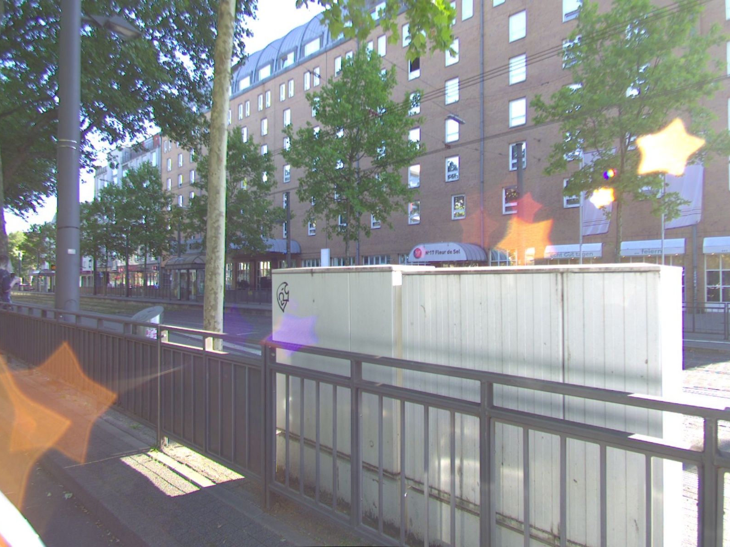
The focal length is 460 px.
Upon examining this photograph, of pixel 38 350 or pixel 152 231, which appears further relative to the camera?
pixel 152 231

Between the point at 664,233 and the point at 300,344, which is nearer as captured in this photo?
the point at 300,344

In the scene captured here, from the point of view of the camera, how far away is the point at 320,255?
137ft

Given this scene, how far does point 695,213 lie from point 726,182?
222 inches

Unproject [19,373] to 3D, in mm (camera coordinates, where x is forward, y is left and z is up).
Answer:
(6639, 5147, -1446)

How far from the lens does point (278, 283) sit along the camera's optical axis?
3048 mm

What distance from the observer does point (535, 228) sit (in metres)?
28.8

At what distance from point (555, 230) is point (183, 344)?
79.2 ft

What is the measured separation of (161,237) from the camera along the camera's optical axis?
3695 centimetres

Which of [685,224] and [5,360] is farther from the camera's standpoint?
[685,224]

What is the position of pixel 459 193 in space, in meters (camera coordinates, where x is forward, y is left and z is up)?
(32.45, -6.67, 5.55)

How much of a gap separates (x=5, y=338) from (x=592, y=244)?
27076mm

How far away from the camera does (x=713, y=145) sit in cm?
1224

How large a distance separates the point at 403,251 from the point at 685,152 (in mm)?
24353

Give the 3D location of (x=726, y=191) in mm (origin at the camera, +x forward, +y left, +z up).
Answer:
(22724, -17649, 3877)

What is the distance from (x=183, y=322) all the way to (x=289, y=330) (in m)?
6.42

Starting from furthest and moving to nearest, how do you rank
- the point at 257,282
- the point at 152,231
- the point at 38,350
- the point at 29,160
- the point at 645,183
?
the point at 257,282
the point at 152,231
the point at 29,160
the point at 645,183
the point at 38,350

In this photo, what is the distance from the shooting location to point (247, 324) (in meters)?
18.0

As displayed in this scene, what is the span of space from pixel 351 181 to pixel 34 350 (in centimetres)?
1589

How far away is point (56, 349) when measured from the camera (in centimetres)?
545

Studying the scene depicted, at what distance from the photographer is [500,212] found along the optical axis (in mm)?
30362

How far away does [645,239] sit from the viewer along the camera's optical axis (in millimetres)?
24832

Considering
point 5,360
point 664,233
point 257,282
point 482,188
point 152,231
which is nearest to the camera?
point 5,360
